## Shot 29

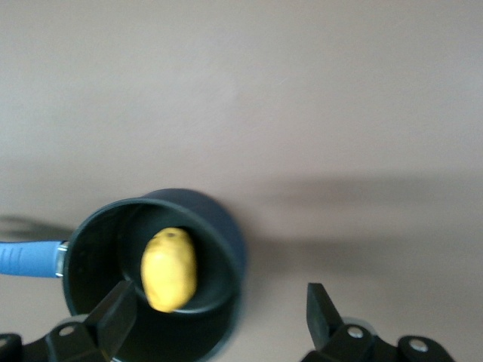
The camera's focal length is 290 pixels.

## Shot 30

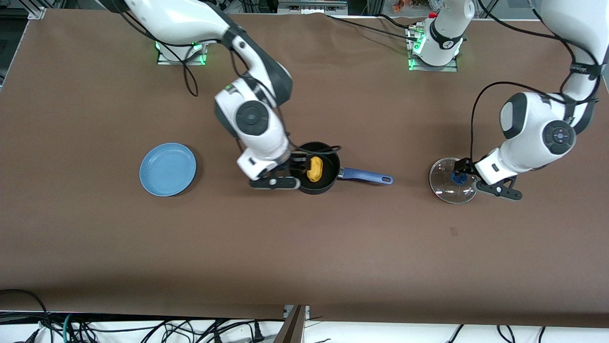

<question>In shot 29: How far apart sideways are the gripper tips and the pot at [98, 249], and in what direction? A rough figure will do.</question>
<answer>138 millimeters left or so.</answer>
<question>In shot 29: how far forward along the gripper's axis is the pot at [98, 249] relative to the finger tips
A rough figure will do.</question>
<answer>Looks like 136 millimeters.</answer>
